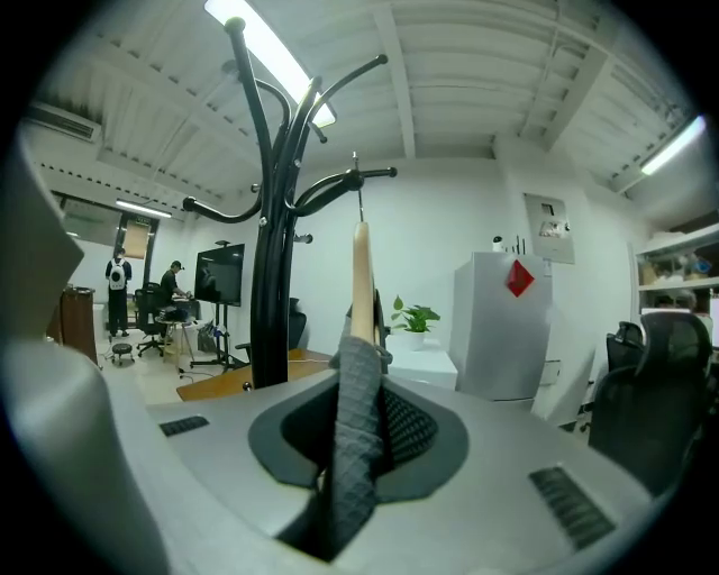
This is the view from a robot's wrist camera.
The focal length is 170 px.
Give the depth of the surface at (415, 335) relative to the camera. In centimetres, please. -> Roughly 67.7 cm.
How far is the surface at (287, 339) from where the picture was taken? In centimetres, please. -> It's 21.5 cm away.
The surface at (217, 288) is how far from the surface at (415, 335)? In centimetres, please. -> Approximately 233.4 cm.
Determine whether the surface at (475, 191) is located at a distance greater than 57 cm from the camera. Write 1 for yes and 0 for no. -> 1
